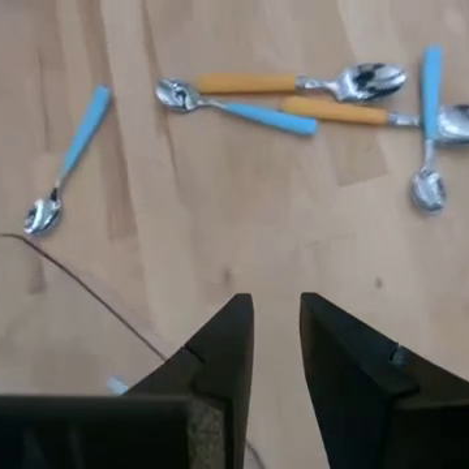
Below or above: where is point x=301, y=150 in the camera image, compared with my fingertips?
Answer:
In the camera image, point x=301, y=150 is above the fingertips.
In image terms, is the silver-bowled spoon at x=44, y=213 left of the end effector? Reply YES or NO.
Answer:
YES
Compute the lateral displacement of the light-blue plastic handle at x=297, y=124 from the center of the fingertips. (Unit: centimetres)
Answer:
That's 4.7 centimetres right.
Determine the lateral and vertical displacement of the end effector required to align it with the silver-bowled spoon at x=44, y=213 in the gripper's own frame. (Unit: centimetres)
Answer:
You'd move 18.5 centimetres left and 5.9 centimetres down.
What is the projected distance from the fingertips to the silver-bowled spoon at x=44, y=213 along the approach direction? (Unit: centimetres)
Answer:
Around 27.5 centimetres to go.
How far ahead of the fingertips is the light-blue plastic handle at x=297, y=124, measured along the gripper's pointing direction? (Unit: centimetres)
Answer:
30.1 centimetres ahead.
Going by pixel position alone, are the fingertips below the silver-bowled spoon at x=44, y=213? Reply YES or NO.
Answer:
YES.
